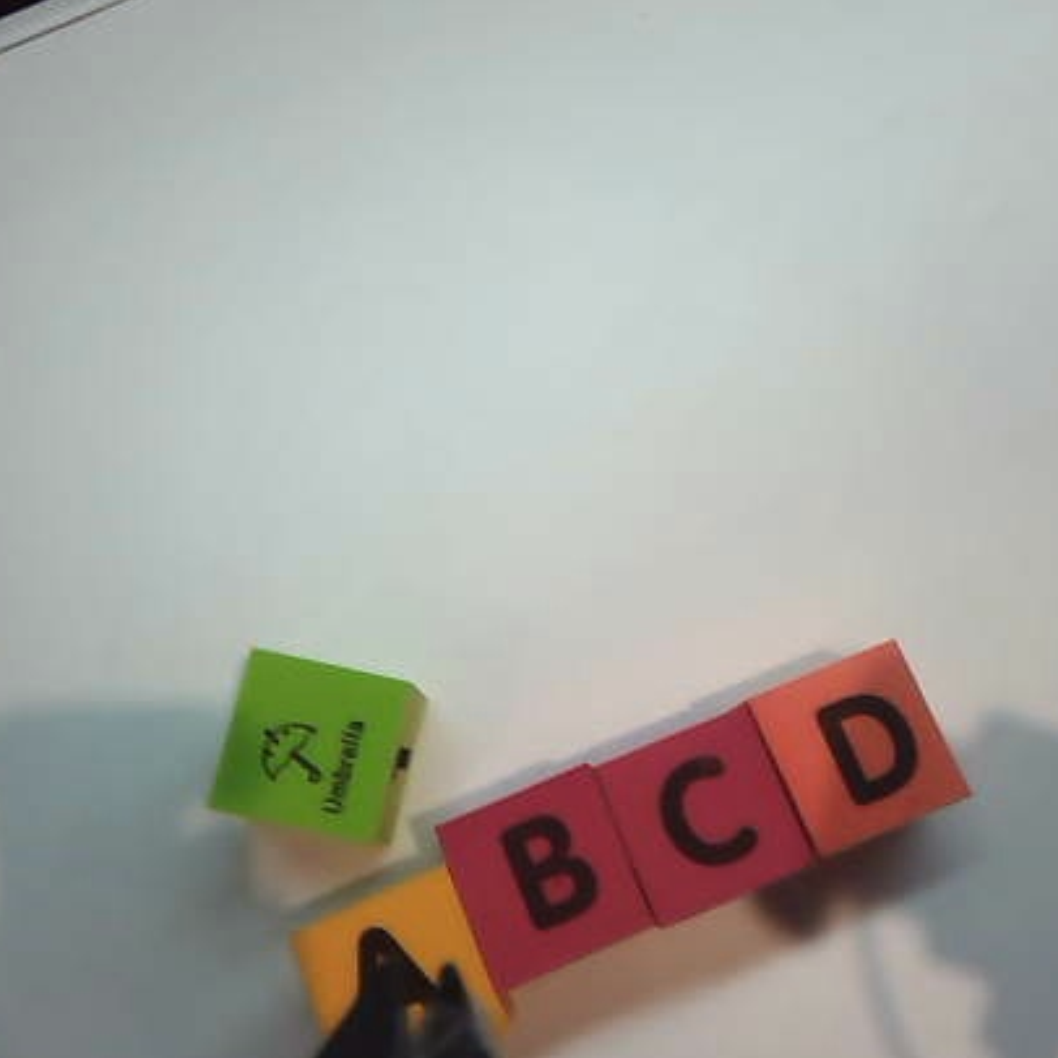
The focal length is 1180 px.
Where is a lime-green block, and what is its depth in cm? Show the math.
Pixel: (319, 741)
Opposite edges: (299, 824), (336, 669)
Span in pixels = √((336 - 299)² + (824 - 669)²) = 159 px
Real span ≈ 4.7 cm
Depth = focal length × real span / span in pixels = 1180 × 4.7 / 159 = 34.9 cm
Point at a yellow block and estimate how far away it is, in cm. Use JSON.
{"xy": [418, 910], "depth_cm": 34.8}
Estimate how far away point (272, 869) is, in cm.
40.1
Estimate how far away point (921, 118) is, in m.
0.464
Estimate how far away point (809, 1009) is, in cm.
38.7
